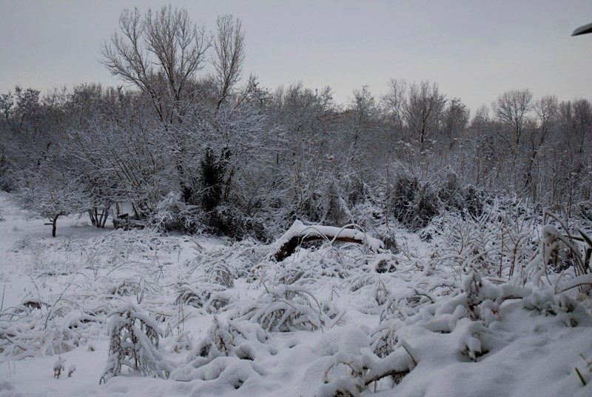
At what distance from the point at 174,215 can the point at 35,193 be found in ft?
23.1

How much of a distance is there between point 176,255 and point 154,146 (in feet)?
23.4

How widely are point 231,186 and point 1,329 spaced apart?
36.3ft

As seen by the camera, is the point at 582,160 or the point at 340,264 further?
the point at 582,160

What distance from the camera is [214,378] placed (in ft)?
7.52

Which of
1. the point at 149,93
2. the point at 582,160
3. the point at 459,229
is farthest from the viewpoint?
the point at 149,93

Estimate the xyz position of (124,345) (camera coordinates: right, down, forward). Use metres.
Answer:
(-1.21, 1.04, 2.46)

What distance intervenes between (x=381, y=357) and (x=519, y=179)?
49.1ft

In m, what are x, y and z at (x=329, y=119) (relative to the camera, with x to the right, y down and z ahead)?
(2.67, -6.24, 27.59)

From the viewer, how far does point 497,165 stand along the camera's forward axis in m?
15.2

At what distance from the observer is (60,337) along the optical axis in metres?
3.45

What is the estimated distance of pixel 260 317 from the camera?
316 centimetres

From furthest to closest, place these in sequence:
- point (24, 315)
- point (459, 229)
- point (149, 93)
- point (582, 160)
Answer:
point (149, 93)
point (582, 160)
point (459, 229)
point (24, 315)

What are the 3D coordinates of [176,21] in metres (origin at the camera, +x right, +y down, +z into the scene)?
(-6.28, -9.32, 18.33)

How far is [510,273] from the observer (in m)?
3.67

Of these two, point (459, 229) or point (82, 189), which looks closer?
point (459, 229)

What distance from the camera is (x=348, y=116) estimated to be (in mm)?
28438

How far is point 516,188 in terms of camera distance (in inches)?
541

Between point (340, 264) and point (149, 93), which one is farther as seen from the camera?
point (149, 93)

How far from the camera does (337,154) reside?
1911 centimetres

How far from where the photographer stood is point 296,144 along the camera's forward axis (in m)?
16.6

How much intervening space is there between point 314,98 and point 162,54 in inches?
473

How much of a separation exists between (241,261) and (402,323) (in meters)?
5.61
